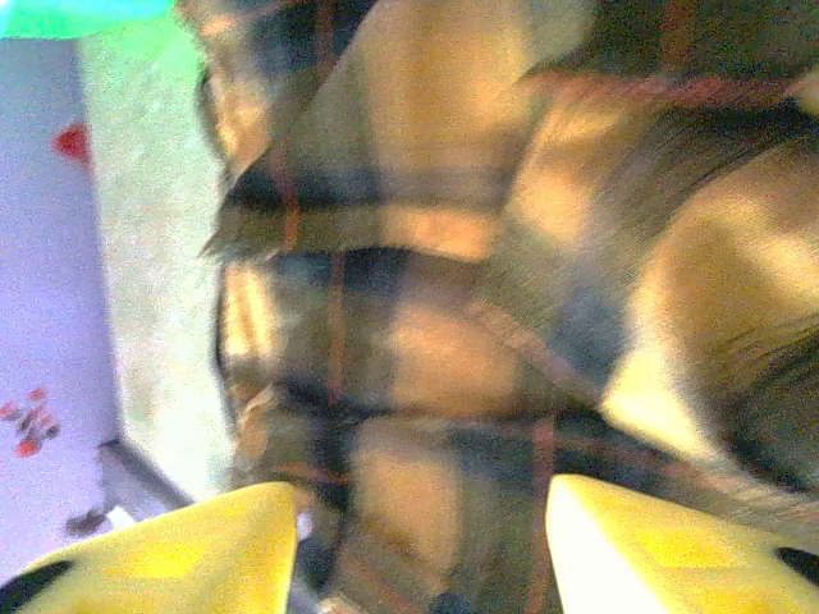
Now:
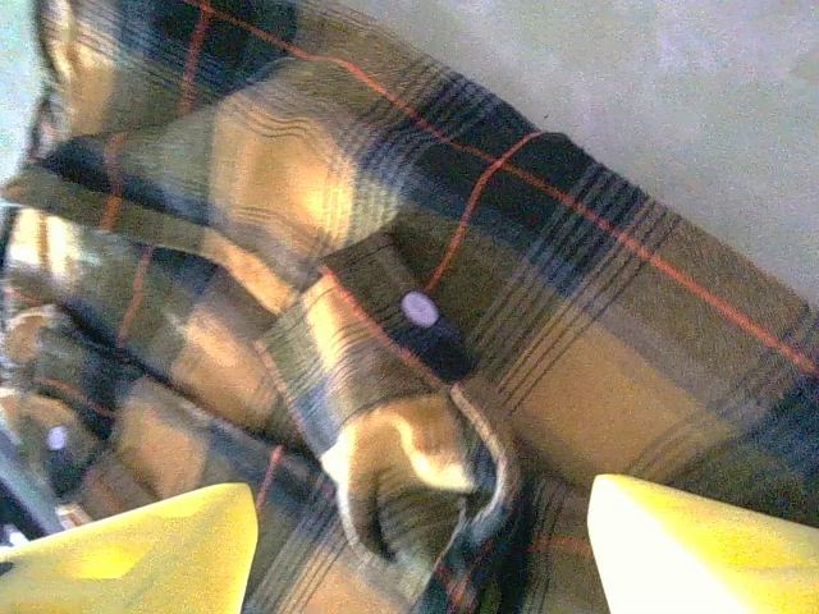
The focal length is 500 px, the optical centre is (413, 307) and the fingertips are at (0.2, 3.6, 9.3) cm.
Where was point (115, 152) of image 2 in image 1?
[280, 157]
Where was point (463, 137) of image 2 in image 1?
out of view
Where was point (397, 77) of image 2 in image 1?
out of view
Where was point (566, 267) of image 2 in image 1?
out of view
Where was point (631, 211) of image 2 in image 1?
out of view
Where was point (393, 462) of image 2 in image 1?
[744, 296]
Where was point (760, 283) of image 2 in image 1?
out of view
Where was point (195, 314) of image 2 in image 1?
[396, 317]
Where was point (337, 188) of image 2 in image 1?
[504, 51]
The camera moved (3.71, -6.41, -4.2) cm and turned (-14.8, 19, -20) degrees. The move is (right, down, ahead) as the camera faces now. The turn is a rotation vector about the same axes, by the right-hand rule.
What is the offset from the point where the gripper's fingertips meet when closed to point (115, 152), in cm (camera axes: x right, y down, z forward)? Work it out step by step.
In image 1: (280, 157)
Lens distortion: small
With the camera's turn undone = (280, 157) rotated by (14.8, -19, 20) degrees = (154, -121)
Disparity in y = -121 − 152 = -273 px
Pixels from centre = -121 − 307 = -428 px
Depth = (focal length × move down − pixels from centre × move ahead) ÷ disparity = (500 × (-6.41) − (-428) × (-4.2)) ÷ (-273) = (-3205 − 1797.6) ÷ (-273) = -5002.6 ÷ (-273) = 18.3 cm
Right of the camera = (x − centre x) × depth ÷ focal length = (115 − 413) × 18.3 ÷ 500 = -10.9 cm
Down from the camera = (y − centre y) × depth ÷ focal length = (152 − 307) × 18.3 ÷ 500 = -5.7 cm
Offset = (right, down, depth) − fingertips = (-10.9, -5.7, 18.3) − (0.2, 3.6, 9.3) = (-11.1, -9.3, 9.0) cm
Between the fingers? no
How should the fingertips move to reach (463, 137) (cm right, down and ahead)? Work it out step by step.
In image 1: out of view, so can't triangulate
Estimated depth ≈ 14.5 cm
Right of the camera = (x − centre x) × depth ÷ focal length = (463 − 413) × 14.5 ÷ 500 = 1.4 cm
Down from the camera = (y − centre y) × depth ÷ focal length = (137 − 307) × 14.5 ÷ 500 = -4.9 cm
Offset = (right, down, depth) − fingertips = (1.4, -4.9, 14.5) − (0.2, 3.6, 9.3) = (1.2, -8.5, 5.2) cm
Between the fingers? no
